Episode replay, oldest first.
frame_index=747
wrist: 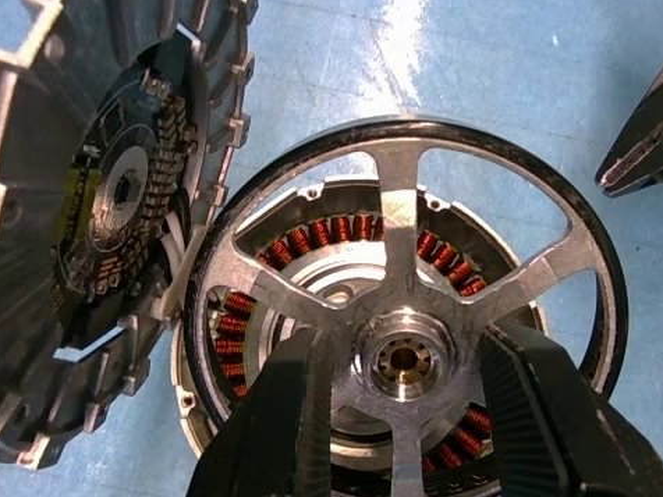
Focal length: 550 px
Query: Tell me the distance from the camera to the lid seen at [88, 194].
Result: Around 9.1 cm.
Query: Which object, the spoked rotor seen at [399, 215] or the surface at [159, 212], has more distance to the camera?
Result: The surface at [159, 212].
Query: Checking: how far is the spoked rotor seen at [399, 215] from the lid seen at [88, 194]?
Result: Around 5.2 cm.
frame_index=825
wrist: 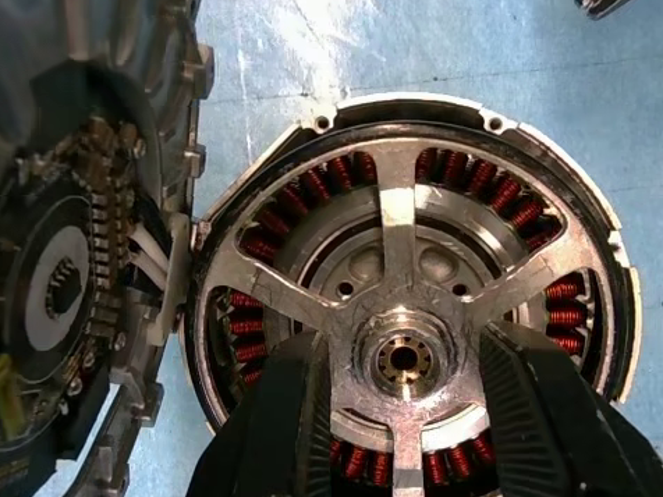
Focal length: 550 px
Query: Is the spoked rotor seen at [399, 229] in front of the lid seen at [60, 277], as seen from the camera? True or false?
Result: False.
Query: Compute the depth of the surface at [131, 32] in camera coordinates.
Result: Around 7.3 cm.
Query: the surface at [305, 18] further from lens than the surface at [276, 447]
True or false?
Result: True.
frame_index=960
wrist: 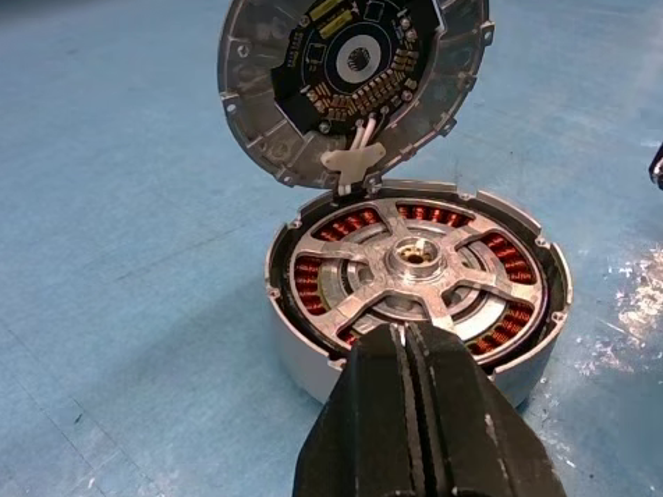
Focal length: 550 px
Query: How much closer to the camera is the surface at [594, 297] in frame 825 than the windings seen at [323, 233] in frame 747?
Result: 3.1 cm.
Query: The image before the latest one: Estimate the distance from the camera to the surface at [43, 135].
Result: Around 6.9 cm.
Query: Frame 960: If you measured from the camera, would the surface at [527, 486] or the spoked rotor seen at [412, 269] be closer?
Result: The surface at [527, 486].
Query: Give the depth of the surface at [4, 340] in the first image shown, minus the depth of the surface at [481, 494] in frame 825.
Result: -2.6 cm.
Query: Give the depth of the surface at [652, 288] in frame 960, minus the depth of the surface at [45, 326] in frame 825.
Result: 12.8 cm.
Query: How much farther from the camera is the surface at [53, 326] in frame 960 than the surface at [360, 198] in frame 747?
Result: 6.6 cm.
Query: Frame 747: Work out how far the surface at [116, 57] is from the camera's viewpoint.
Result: Around 8.2 cm.
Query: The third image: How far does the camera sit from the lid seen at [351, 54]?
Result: Around 17.2 cm.
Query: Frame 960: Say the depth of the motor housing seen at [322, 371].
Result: Around 14.7 cm.
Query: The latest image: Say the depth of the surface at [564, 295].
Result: Around 15.9 cm.
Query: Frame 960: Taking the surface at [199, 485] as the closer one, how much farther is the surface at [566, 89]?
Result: Around 18.7 cm.
